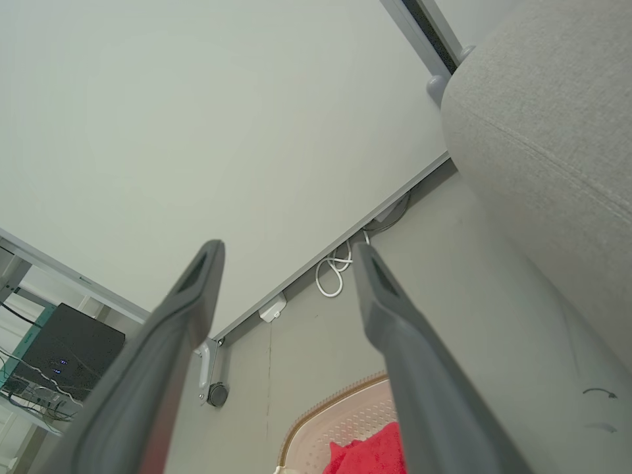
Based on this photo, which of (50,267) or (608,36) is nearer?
(608,36)

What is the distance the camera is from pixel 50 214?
2.355 feet

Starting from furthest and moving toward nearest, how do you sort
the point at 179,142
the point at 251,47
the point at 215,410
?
the point at 215,410, the point at 179,142, the point at 251,47

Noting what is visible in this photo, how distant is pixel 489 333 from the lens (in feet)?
1.785

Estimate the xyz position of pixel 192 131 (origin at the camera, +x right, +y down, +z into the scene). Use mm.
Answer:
(-264, -224, 664)

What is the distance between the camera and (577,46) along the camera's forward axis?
0.862 ft

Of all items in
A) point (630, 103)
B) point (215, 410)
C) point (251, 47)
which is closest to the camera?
point (630, 103)

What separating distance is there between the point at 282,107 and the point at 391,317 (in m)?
0.657

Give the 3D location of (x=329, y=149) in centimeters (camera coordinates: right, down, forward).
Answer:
(2.8, -19.6, 72.8)

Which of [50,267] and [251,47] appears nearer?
[251,47]

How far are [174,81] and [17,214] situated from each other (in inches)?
20.50

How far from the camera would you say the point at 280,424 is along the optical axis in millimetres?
726

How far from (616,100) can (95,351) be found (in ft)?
7.501

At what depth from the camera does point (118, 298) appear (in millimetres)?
887

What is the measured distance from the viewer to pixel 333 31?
60.0cm

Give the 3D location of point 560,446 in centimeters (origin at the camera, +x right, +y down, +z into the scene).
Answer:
(30.1, 25.7, 40.1)

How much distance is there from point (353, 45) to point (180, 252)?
2.068 ft

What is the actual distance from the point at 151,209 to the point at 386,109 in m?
0.585

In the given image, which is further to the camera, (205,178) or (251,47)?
(205,178)

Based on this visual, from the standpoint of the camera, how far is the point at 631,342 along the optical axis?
0.752ft

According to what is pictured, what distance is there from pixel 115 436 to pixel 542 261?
1.270ft

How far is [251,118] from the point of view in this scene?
2.185ft

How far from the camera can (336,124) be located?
69.8 centimetres
